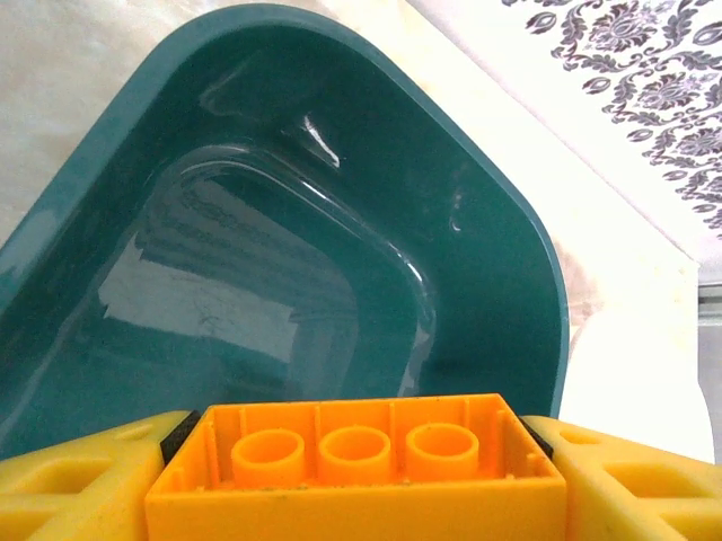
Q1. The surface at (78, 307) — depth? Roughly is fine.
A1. 5 inches

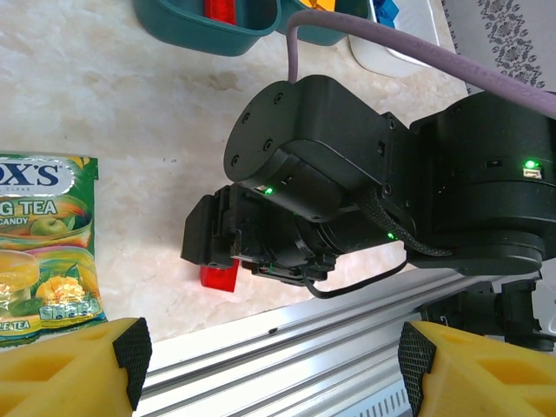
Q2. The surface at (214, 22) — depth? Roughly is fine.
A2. 13 inches

